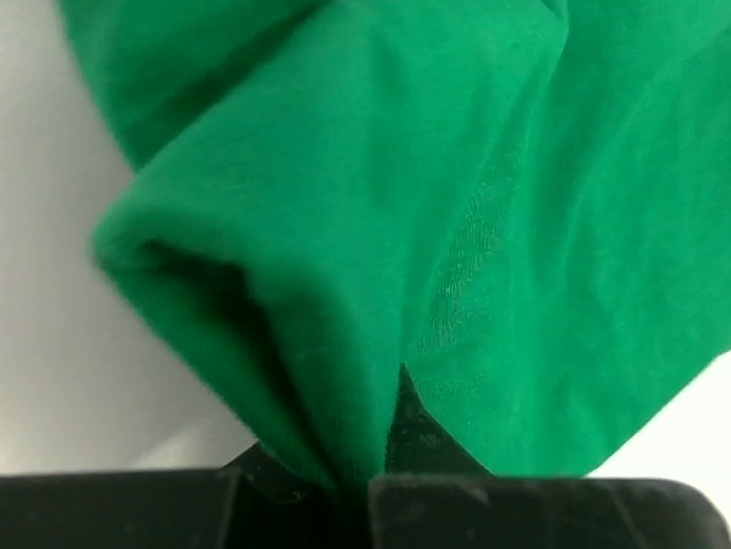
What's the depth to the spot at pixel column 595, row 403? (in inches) 8.6
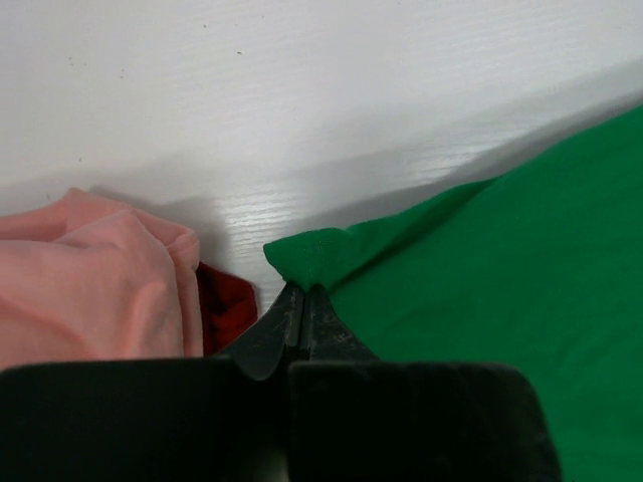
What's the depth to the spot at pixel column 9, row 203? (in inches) 8.4
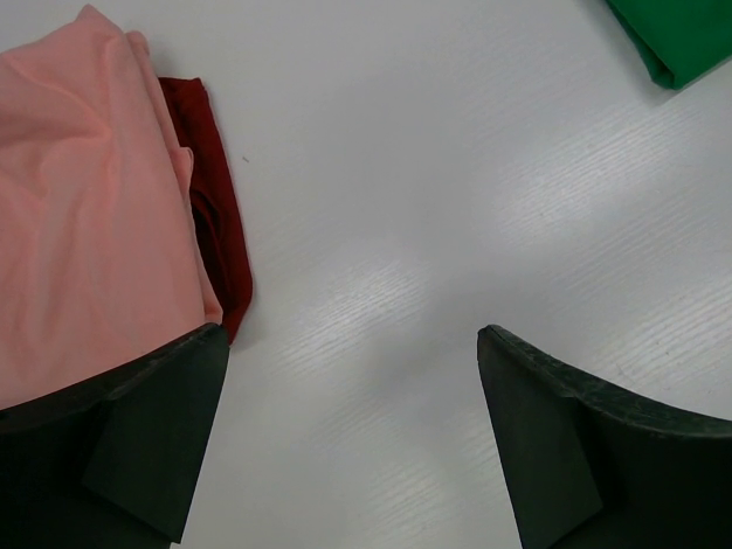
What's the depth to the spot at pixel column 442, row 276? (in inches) 12.5
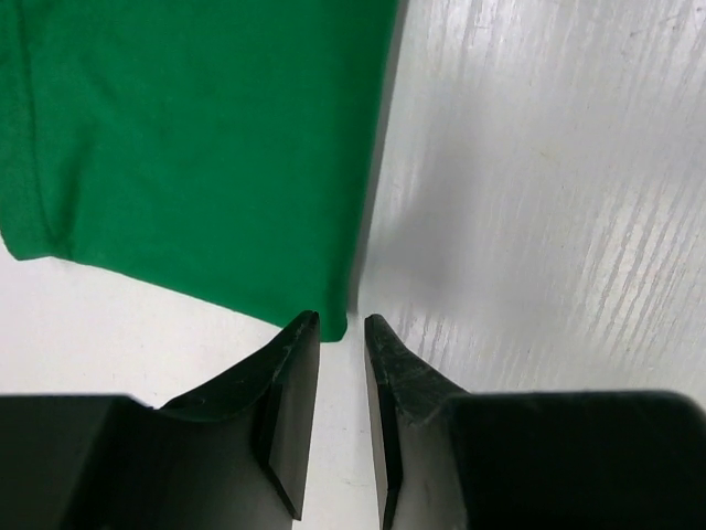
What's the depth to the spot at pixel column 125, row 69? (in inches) 6.7
